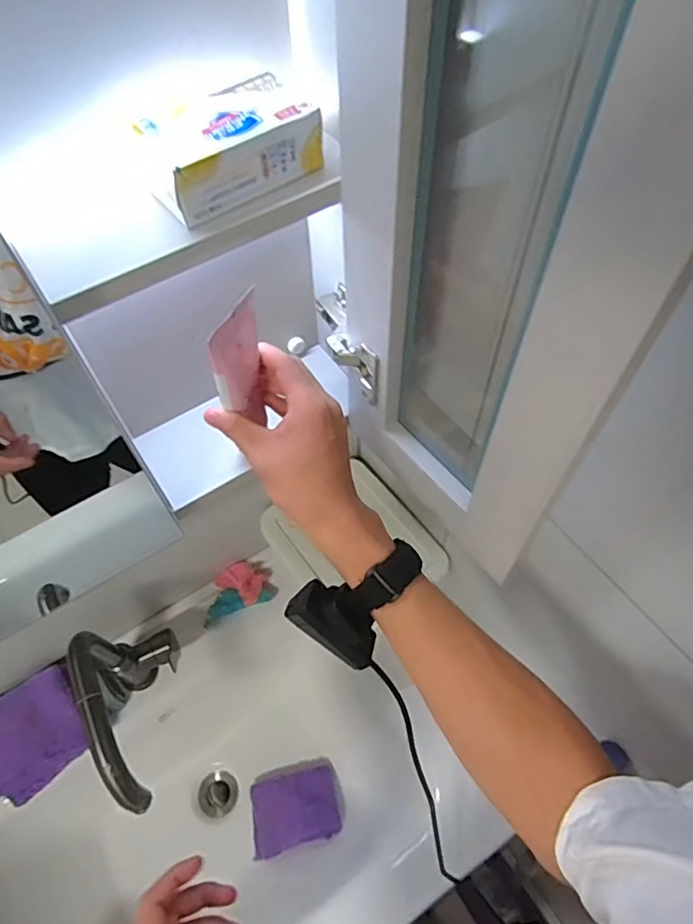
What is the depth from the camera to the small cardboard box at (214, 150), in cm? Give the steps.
Edge pixels: (145, 177), (318, 105)
Actual size across the view ≈ 11.1 cm
Size in the image = √((318 - 145)² + (177 - 105)²) = 187 px
Focal length ≈ 570 px
Depth = focal length × actual size / size in the image = 570 × 11.1 / 187 = 33.8 cm
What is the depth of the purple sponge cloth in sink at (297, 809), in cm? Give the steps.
Edge pixels: (252, 819), (342, 795)
Actual size across the view ≈ 12.8 cm
Size in the image = √((342 - 252)² + (819 - 795)²) = 93 px
Depth = focal length × actual size / size in the image = 570 × 12.8 / 93 = 78.5 cm
